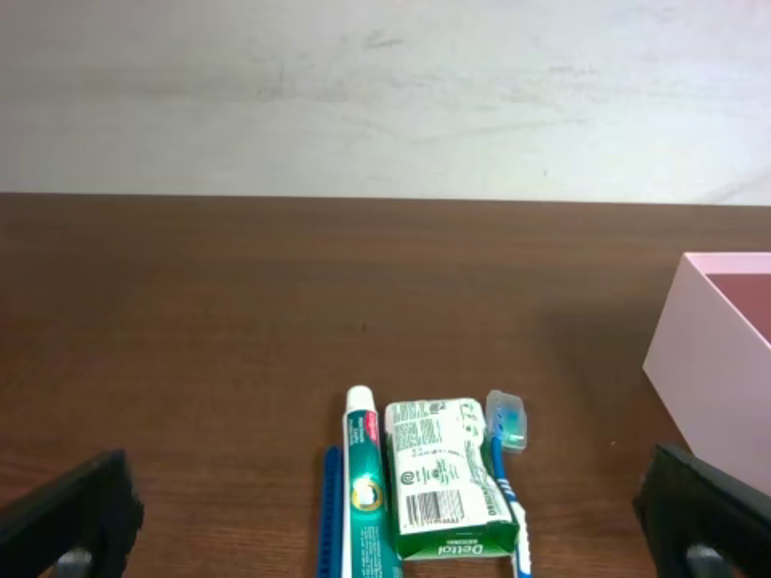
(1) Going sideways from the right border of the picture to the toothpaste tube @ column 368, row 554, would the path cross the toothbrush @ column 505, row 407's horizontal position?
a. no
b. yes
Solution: b.
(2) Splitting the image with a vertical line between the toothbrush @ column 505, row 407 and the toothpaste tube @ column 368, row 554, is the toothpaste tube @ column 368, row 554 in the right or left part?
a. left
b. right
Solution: a.
